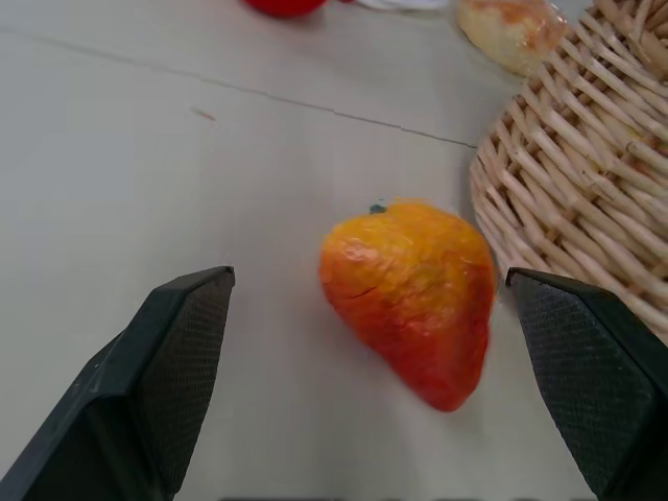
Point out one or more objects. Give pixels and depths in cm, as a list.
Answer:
- fruit (412, 296): 12.6 cm

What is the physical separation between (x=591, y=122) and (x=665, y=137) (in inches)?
1.01

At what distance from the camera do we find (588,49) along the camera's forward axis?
0.15m

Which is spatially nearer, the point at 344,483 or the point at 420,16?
the point at 344,483

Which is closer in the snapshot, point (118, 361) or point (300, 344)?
point (118, 361)

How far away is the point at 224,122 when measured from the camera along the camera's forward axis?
195 millimetres

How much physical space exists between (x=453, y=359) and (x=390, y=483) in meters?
0.04

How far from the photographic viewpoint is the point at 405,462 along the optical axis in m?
0.13

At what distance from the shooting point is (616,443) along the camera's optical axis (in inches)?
2.52

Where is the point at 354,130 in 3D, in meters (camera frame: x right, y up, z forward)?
(0.011, 0.066, 0.224)

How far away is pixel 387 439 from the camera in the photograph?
13.0 cm

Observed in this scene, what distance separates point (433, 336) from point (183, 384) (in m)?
0.08

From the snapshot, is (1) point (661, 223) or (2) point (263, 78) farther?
(2) point (263, 78)

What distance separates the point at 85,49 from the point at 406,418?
0.713 feet

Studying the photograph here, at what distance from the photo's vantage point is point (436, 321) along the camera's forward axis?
0.419 feet

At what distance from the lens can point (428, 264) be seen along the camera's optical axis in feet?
0.42

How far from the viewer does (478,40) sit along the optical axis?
12.85 inches

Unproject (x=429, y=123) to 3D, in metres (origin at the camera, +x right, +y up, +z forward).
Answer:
(0.058, 0.079, 0.252)
